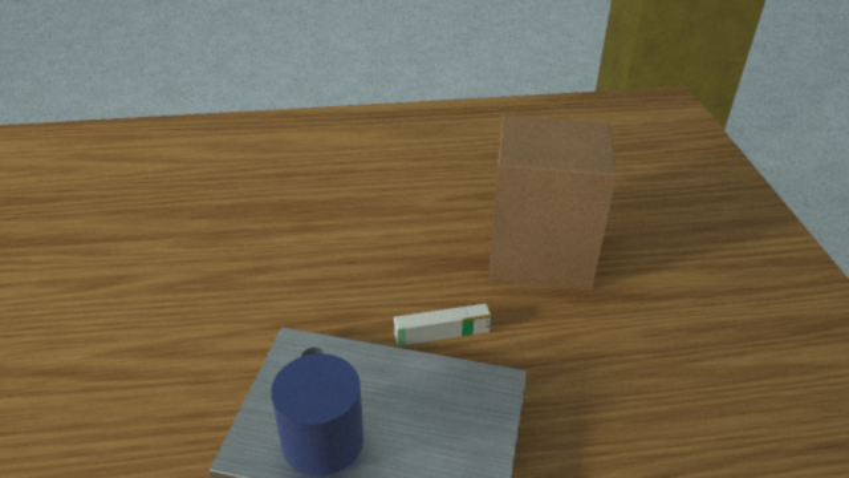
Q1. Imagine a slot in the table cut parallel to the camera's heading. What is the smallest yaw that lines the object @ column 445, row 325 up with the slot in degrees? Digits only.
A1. 77

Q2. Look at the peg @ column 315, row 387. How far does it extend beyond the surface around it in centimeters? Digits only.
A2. 4.1

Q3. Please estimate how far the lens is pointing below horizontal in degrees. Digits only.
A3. 40

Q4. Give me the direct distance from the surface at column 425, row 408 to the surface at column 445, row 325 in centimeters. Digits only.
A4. 6.6

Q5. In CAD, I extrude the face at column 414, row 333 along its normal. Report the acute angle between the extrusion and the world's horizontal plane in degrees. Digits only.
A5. 1

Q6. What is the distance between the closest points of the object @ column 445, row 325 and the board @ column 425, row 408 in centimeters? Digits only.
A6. 1.6

